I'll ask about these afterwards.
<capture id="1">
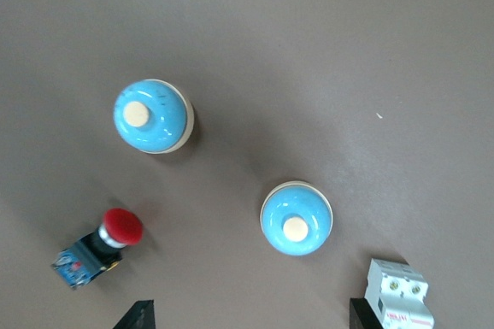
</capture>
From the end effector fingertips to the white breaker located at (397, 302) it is 14.0 cm.
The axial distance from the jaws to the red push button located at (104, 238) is 12.2 cm.
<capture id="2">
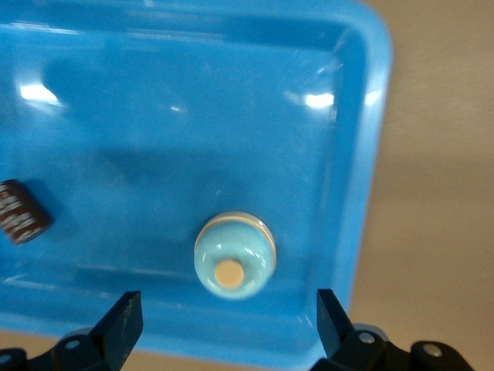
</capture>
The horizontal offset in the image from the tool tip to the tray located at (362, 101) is 8.4 cm to the right.
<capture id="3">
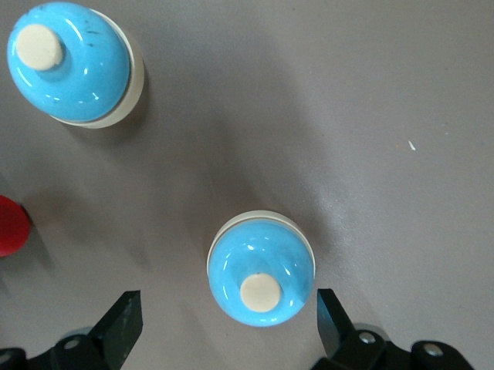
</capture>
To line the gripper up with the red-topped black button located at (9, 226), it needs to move 12.8 cm to the left.
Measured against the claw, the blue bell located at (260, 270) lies right.
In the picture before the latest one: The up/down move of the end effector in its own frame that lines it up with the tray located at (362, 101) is 11.0 cm up.
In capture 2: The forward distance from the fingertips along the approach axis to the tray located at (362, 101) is 3.8 cm.
